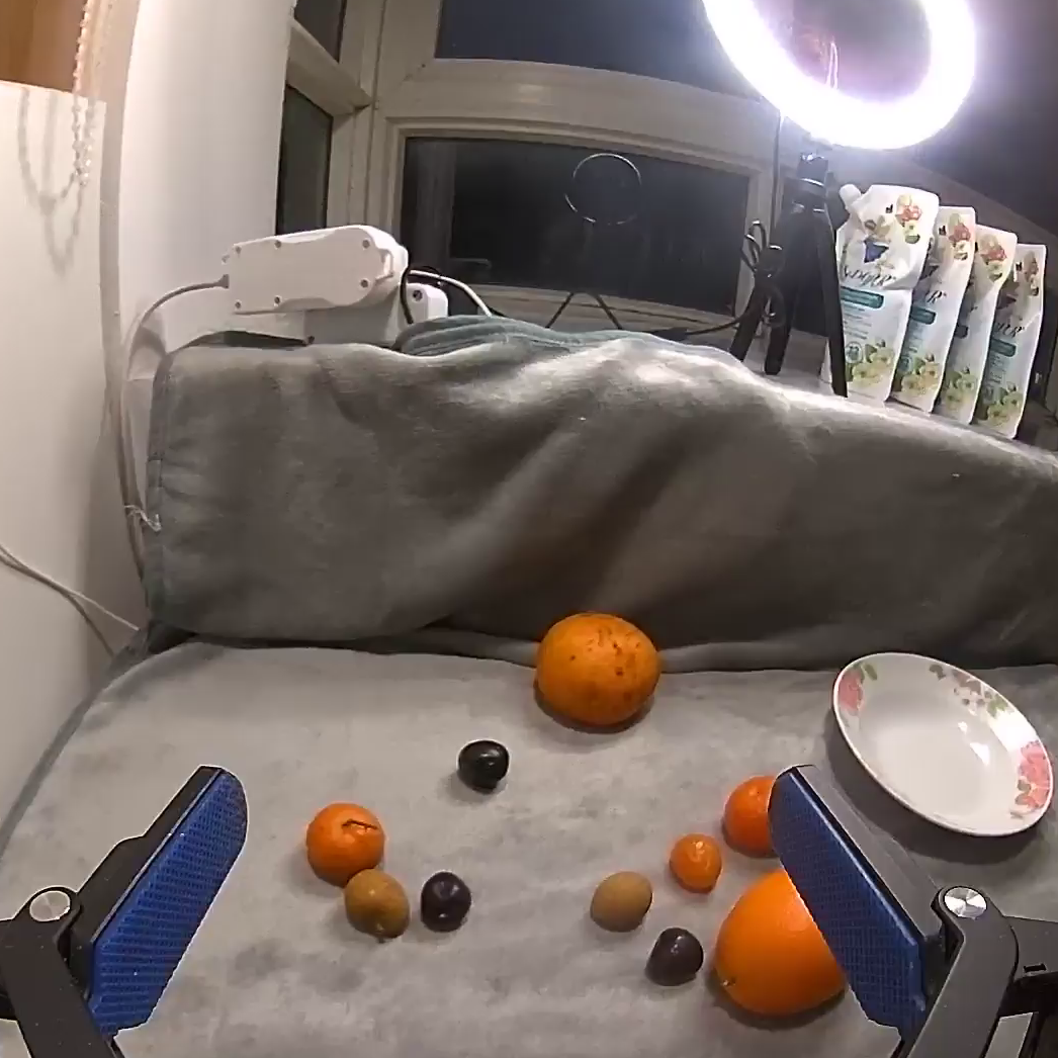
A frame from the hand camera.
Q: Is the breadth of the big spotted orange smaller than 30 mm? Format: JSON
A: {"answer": false}
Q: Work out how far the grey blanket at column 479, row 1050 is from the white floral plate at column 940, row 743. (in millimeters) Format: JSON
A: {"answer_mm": 357}
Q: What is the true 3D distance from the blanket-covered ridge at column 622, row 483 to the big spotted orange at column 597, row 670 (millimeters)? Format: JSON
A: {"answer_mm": 113}
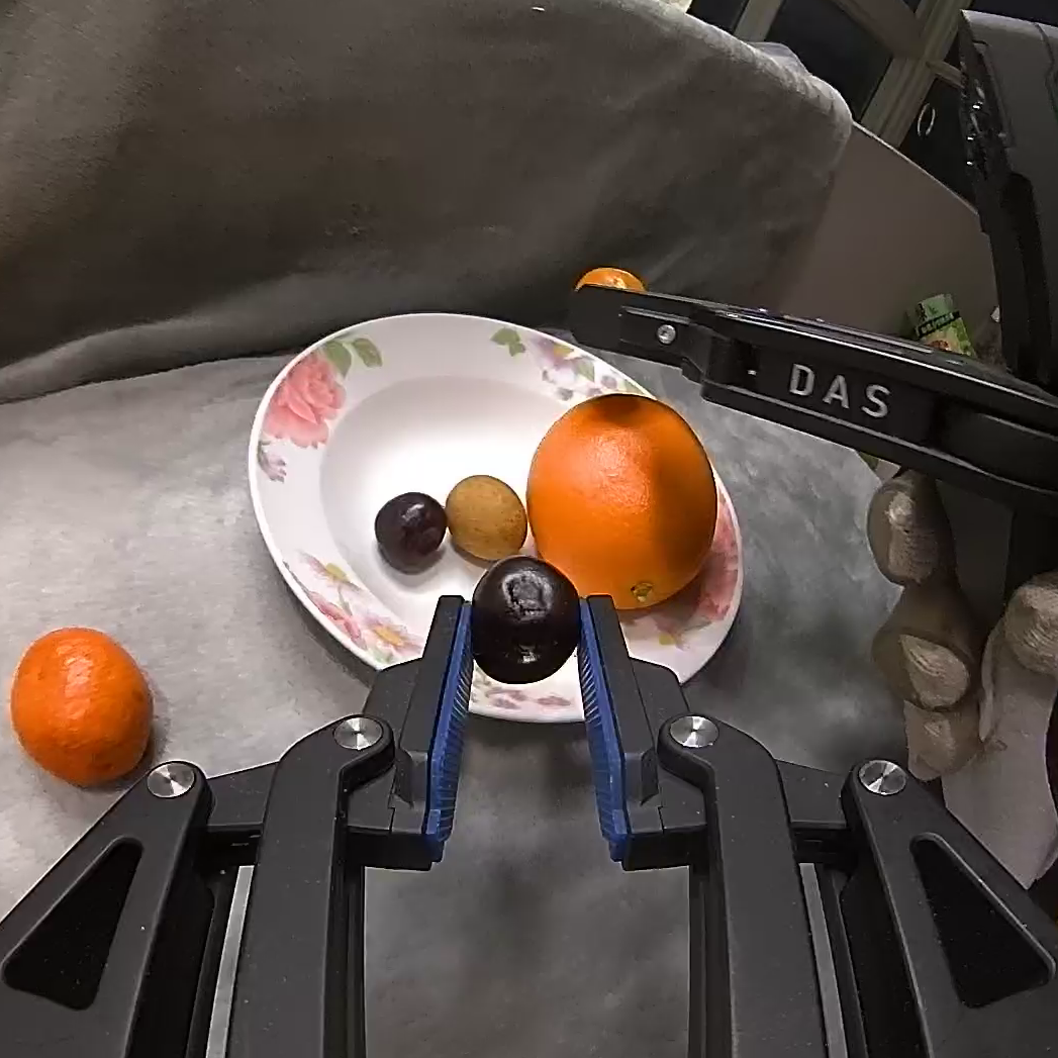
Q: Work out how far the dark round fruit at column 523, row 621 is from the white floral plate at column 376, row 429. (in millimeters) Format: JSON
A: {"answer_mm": 139}
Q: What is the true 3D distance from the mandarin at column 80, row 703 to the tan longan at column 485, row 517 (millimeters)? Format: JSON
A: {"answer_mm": 134}
